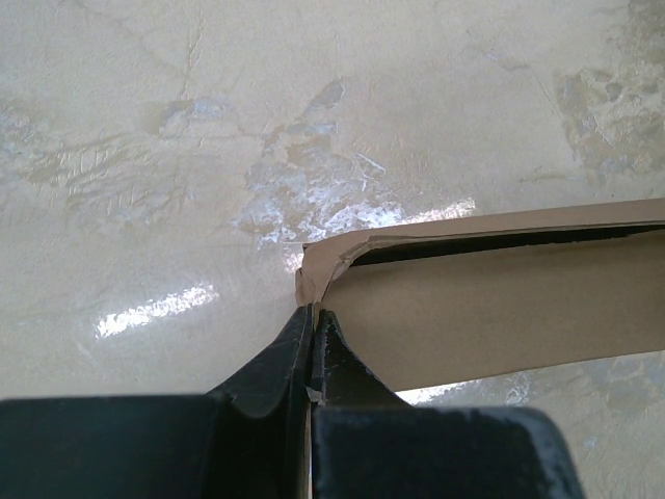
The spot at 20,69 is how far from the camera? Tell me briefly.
25.1 cm from the camera.
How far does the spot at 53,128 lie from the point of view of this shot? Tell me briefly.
Approximately 24.7 cm.
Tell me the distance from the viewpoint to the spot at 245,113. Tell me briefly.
25.7 cm.
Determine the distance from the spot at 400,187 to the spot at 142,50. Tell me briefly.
Around 18.8 cm.
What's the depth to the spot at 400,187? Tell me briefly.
About 25.7 cm from the camera.
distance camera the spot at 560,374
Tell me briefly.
About 24.7 cm from the camera.
